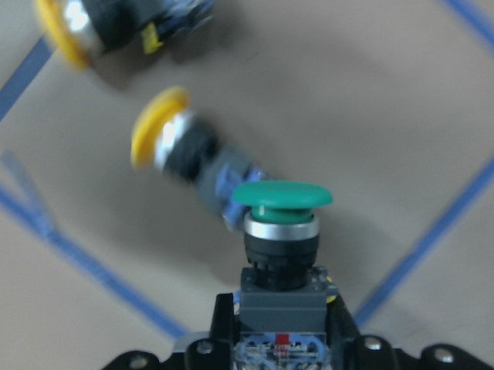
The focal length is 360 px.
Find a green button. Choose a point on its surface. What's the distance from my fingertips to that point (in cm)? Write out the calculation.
Where the fingertips would meet: pixel (276, 314), depth ≈ 16.0 cm
Green button: pixel (279, 202), depth ≈ 13.2 cm
Forward = object depth - fingertip depth = 13.2 - 16.0 = -2.8 cm
Right of the fingertips ≈ -0.1 cm
Down from the fingertips ≈ -5.2 cm
Distance = sqrt(forward^2 + right^2 + down^2) = sqrt((-2.8)^2 + (-0.1)^2 + (-5.2)^2) = 5.9 cm
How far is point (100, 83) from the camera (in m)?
0.22
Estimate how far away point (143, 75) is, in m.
0.23
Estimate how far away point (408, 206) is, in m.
0.25
